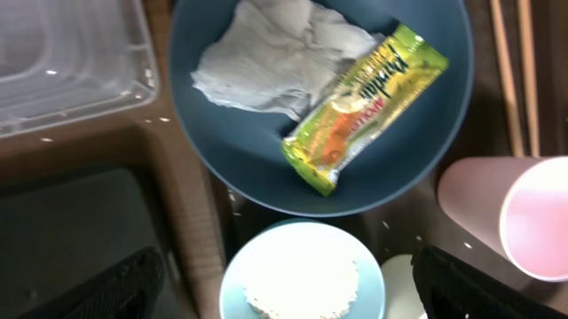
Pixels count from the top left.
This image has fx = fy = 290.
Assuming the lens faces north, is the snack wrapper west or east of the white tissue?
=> east
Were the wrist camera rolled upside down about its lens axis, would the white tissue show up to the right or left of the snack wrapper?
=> right
